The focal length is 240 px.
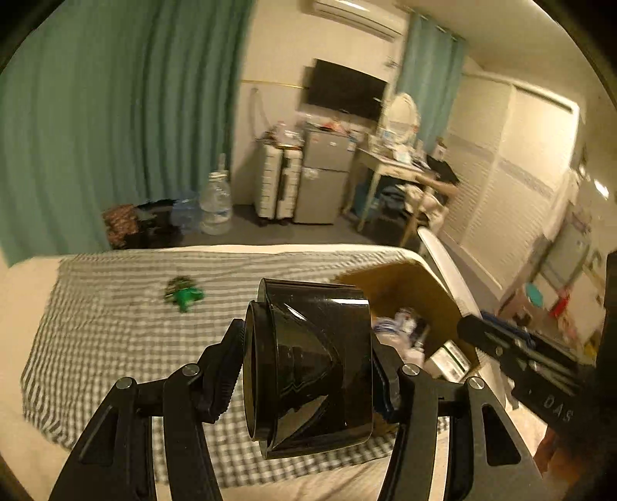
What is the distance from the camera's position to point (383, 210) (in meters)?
1.945

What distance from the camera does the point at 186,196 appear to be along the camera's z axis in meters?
1.837

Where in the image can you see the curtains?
(115,115)

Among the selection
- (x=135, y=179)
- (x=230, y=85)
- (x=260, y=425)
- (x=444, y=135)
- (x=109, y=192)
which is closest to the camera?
(x=260, y=425)

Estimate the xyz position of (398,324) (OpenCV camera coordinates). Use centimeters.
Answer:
(19.0, 11.6, 41.6)

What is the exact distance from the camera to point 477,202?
1817mm

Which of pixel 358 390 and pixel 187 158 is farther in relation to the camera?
pixel 187 158

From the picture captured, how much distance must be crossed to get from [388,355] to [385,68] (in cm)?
244.9

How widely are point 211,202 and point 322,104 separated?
122.5cm

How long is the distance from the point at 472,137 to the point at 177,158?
9.395 ft

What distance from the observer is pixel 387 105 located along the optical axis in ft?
5.605

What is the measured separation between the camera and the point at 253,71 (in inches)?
55.63

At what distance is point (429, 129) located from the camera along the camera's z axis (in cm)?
191.3

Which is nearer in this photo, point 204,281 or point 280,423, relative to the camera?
point 280,423

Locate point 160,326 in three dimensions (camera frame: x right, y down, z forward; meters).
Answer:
(-0.286, 0.129, 0.418)

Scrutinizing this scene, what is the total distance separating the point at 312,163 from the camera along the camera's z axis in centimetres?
166.0

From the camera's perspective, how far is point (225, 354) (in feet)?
0.270

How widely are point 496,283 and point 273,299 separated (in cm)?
242.8
